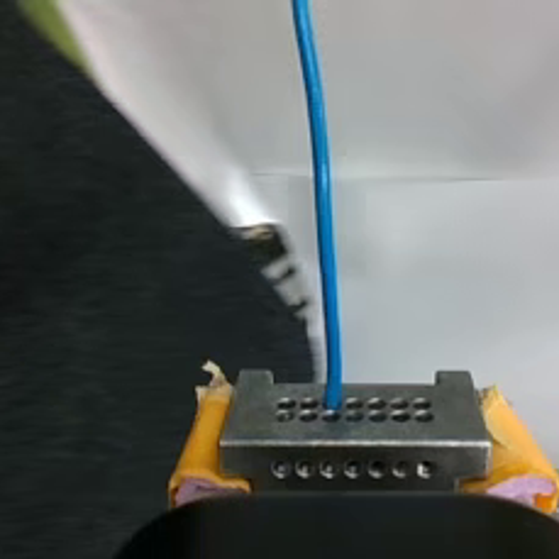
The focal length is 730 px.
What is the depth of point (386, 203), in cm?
41.1
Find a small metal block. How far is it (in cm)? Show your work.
Position in the image: (403, 440)
Opposite edges: (225, 430), (486, 430)
Size in the image = 486 − 225 = 261 px
Physical size ≈ 4.0 cm
Depth = focal length × physical size ÷ size in the image = 730 × 4.0 ÷ 261 = 11.2 cm
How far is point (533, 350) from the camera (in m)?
0.392
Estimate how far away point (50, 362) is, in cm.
43.0
